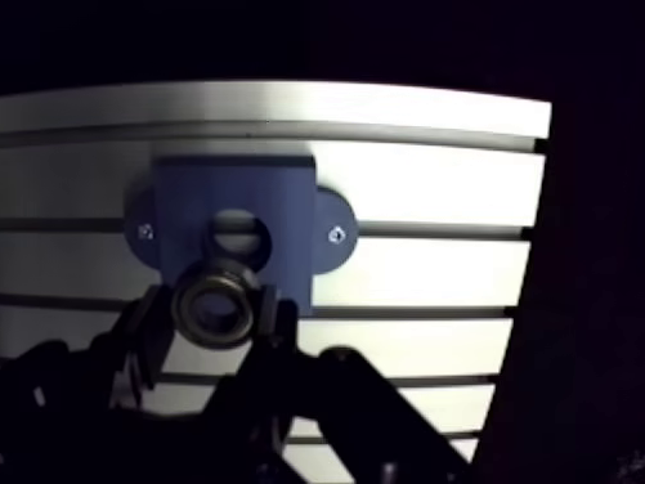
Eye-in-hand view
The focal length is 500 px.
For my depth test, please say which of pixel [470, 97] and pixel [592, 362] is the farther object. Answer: Pixel [592, 362].
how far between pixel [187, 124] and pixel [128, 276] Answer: 0.091 m.
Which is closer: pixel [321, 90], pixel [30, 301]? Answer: Pixel [321, 90].
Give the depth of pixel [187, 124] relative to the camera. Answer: 0.235 m.
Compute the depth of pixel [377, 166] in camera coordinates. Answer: 0.243 m.
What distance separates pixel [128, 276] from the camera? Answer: 0.258 m.
